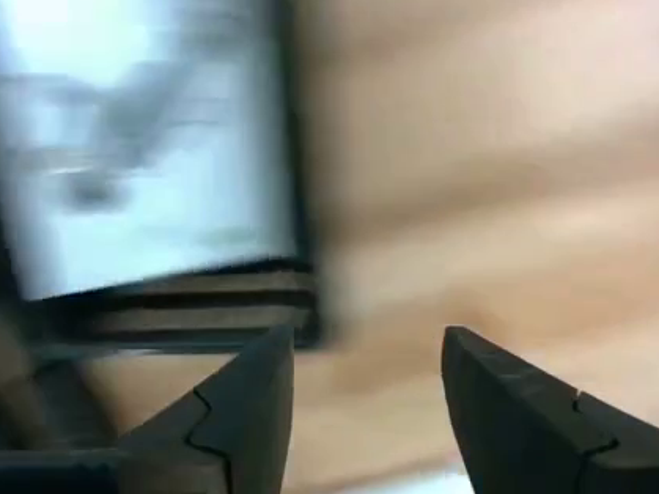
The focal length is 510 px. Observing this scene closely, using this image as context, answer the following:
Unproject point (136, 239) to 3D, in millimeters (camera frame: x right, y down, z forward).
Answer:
(-86, -3, 225)

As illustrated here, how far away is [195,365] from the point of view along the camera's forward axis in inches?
10.58

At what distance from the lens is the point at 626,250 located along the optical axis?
0.23 metres

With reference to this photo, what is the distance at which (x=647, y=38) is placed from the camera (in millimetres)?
205

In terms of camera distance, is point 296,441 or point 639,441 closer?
point 639,441

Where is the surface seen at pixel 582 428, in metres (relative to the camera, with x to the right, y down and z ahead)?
(0.032, 0.023, 0.063)

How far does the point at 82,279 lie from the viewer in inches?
9.03

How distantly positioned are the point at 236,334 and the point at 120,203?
3.18 inches

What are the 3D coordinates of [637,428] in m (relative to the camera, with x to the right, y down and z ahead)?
(0.039, 0.023, 0.063)

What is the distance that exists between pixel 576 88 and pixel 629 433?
0.19 m

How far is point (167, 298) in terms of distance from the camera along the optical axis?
240 millimetres

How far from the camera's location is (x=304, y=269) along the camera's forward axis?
24.1cm

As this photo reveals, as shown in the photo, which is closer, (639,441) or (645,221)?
(639,441)

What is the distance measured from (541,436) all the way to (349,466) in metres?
0.23

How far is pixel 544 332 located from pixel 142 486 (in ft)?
0.80

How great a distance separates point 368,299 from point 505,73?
0.12m

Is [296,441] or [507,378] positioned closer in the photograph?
[507,378]

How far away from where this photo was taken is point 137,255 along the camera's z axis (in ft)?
0.74

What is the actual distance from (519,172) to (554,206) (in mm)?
23

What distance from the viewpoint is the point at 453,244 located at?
0.777 feet

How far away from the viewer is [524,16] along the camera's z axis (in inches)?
8.11
